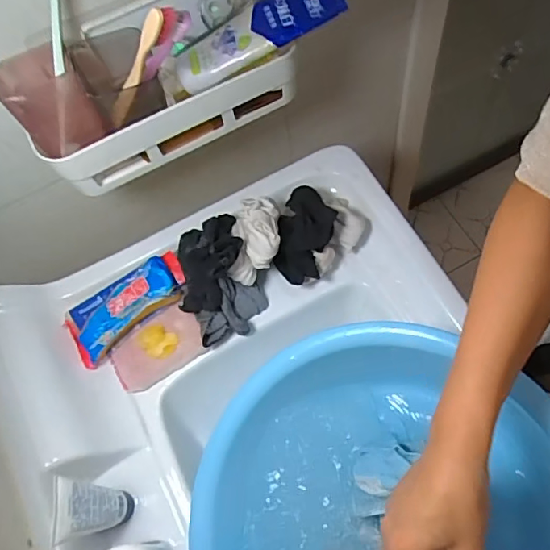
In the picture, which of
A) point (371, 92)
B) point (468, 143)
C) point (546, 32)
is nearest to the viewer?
point (371, 92)

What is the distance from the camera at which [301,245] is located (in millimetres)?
578

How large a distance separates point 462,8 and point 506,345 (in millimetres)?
863

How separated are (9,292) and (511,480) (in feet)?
1.867

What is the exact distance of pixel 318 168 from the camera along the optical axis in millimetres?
655

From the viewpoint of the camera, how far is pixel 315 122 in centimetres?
76.0

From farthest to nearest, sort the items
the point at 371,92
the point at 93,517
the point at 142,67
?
the point at 371,92, the point at 93,517, the point at 142,67

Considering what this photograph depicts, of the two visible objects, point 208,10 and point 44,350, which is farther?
point 44,350

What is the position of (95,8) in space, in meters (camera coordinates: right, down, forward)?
(-0.160, -0.240, 0.484)

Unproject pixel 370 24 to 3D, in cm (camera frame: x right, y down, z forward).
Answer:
(11.9, -30.8, 63.2)

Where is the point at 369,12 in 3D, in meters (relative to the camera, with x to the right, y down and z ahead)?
(0.114, -0.313, 0.612)

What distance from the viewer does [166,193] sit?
742 mm

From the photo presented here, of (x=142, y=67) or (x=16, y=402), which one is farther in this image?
(x=16, y=402)

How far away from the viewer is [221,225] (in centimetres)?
59.2

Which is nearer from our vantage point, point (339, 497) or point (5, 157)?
point (339, 497)

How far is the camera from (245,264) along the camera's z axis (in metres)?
0.575

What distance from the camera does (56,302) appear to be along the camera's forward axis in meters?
0.611

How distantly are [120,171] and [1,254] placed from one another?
25.0 cm

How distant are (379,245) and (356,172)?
9.4 centimetres

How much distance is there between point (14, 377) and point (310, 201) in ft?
1.209

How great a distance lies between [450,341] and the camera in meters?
0.445

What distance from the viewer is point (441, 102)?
1.189 metres

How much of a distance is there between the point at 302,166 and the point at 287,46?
0.202 m
